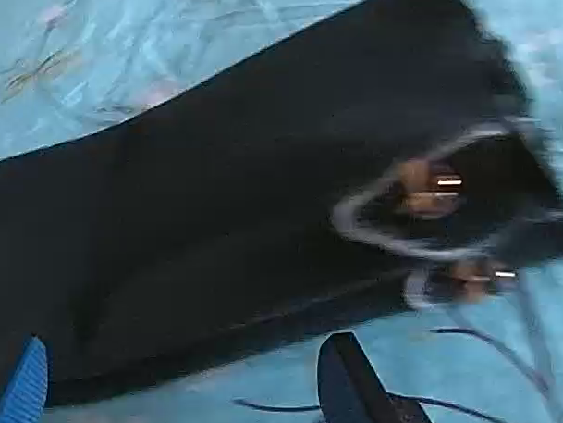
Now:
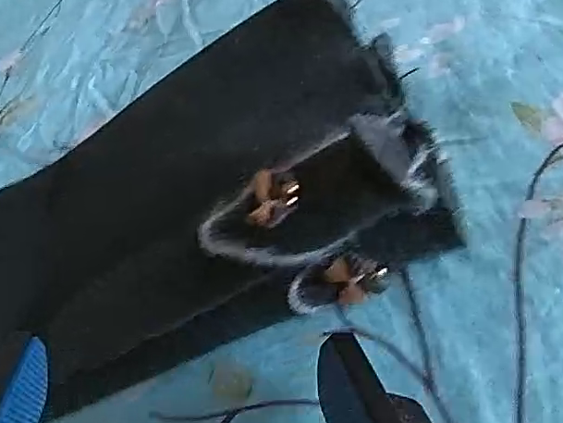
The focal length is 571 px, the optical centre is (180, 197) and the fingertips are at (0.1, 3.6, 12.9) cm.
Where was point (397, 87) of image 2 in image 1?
[524, 92]
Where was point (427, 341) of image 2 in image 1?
[545, 346]
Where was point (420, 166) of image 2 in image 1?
[553, 173]
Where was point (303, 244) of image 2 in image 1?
[457, 239]
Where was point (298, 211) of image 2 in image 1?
[454, 205]
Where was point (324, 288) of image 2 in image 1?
[445, 285]
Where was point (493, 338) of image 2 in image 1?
out of view
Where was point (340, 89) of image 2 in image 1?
[465, 87]
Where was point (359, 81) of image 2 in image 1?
[486, 81]
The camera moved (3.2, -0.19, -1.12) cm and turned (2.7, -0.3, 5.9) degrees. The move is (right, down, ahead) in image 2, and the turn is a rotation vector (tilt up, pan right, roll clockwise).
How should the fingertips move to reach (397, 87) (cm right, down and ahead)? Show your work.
Match in image 1: (524, 92)
Lens distortion: too large to triangulate
Depth ≈ 14.6 cm
Right of the camera ≈ 5.9 cm
Down from the camera ≈ -3.0 cm
Offset = (right, down, depth) − fingertips = (5.9, -3.0, 14.6) − (0.1, 3.6, 12.9) = (5.8, -6.6, 1.7) cm
Is that point where the fingertips would close? no
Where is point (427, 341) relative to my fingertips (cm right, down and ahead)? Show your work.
Match in image 1: (545, 346)
Lens distortion: too large to triangulate
Depth ≈ 12.0 cm
Right of the camera ≈ 5.7 cm
Down from the camera ≈ 3.3 cm
Offset = (right, down, depth) − fingertips = (5.7, 3.3, 12.0) − (0.1, 3.6, 12.9) = (5.6, -0.3, -0.9) cm
Is that point where the fingertips would close? no
